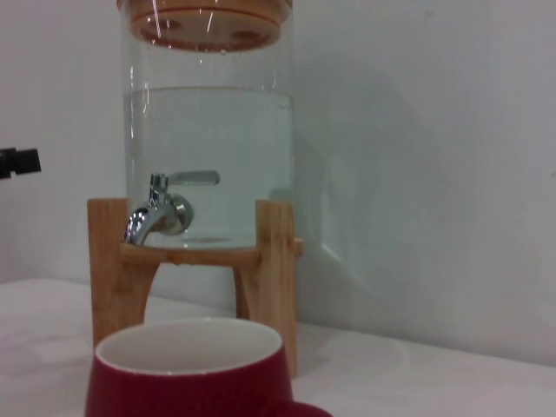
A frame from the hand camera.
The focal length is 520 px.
In terms of distance to the camera, which is greater: point (275, 365) or point (537, 70)? Reply in plain English. Answer: That's point (537, 70).
Give the depth of point (49, 384) relative to the camera. Reply in plain English. Answer: Roughly 41.9 centimeters from the viewpoint.
Which is the closer of the two, point (281, 309) or point (474, 243)? Reply in plain English. Answer: Pretty sure it's point (281, 309).
For this image, determine the depth of point (116, 311). Reply in plain English. Answer: 47.9 centimeters.
Distance of point (69, 366) from the lens? Reply in plain English. Answer: 46.1 centimeters.
How far are point (49, 384) and point (281, 309) from each other? Reply in plain English. Answer: Roughly 19.3 centimeters in a straight line.
